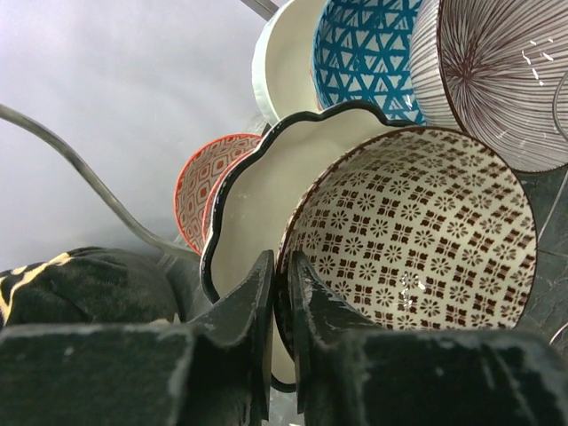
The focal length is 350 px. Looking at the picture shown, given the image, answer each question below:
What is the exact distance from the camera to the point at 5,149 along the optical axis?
0.449 meters

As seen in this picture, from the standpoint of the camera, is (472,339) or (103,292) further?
(103,292)

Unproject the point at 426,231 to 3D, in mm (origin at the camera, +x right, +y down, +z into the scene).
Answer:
(64, 9, 162)

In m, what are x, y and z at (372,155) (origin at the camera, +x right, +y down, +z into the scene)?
(0.034, -0.023, 0.142)

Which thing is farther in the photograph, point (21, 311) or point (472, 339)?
point (21, 311)

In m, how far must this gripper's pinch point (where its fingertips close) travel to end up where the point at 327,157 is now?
0.048

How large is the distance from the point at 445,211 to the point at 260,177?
0.279ft

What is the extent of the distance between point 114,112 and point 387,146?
43.6 cm

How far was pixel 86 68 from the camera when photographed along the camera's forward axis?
42.3 centimetres

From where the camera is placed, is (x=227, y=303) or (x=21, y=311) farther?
(x=21, y=311)

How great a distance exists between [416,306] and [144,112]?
0.442 metres

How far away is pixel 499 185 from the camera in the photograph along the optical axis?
139 mm

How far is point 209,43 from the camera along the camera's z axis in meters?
0.445

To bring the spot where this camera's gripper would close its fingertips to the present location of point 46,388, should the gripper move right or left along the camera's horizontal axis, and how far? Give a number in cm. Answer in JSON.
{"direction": "left", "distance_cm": 1.9}

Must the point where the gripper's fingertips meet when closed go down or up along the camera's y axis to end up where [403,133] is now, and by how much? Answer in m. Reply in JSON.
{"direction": "up", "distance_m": 0.050}

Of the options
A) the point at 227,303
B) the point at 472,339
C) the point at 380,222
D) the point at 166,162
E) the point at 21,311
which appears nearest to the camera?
the point at 472,339

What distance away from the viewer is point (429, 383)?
3.1 centimetres

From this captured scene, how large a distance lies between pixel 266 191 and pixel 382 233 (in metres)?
0.060

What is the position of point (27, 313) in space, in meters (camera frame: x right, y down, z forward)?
(-0.311, 0.121, 0.407)

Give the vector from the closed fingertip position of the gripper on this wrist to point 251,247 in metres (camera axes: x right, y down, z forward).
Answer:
(-0.014, -0.004, 0.001)

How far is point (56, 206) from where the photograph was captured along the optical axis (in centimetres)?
51.5

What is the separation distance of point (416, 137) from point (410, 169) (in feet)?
0.059

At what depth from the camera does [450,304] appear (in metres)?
0.160

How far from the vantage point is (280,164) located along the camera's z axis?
0.485 ft

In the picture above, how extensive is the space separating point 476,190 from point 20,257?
65.5 centimetres

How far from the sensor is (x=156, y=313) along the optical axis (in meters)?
0.430

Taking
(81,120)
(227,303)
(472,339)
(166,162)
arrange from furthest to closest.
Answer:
1. (166,162)
2. (81,120)
3. (227,303)
4. (472,339)
